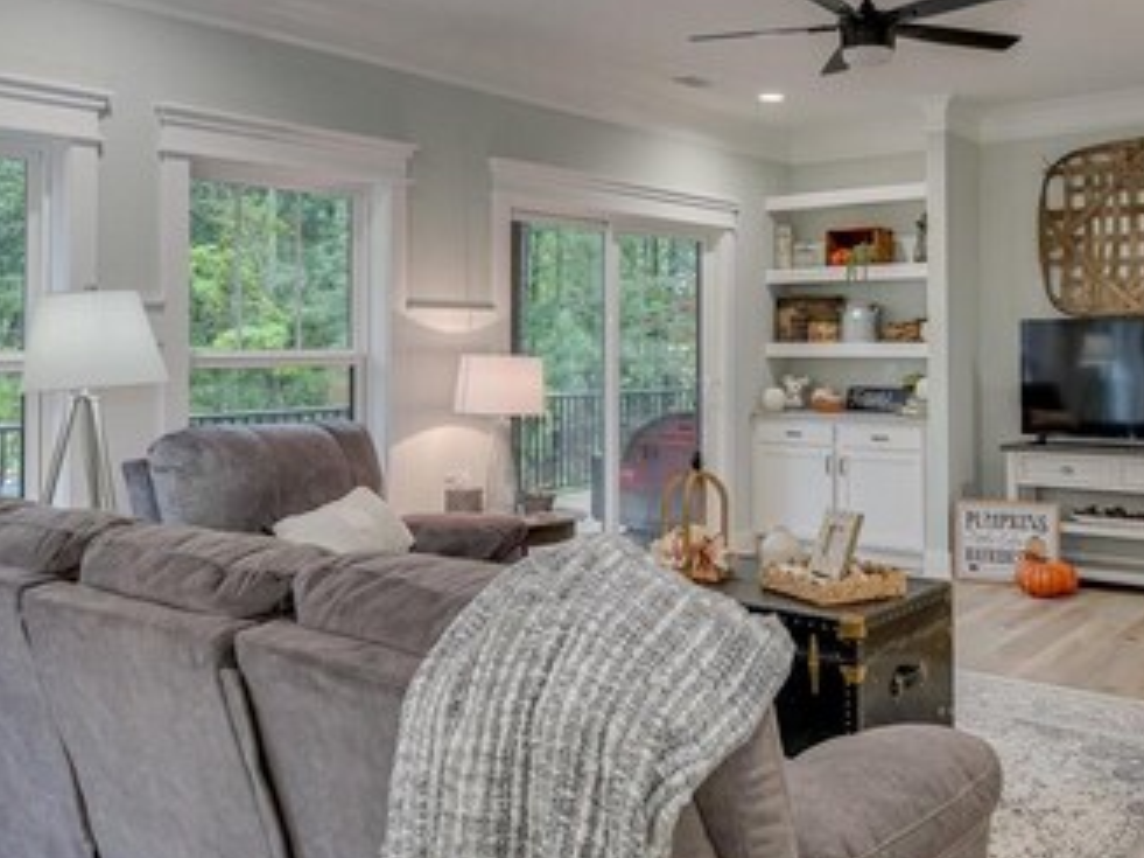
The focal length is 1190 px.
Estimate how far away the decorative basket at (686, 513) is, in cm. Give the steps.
Endpoints: (695, 456), (695, 583)
Actual size ≈ 38.5 cm
Size in pixels = 583 - 456 = 127 px
Distance = focal length · actual size / size in pixels = 1190 · 38.5 / 127 = 360.7 cm
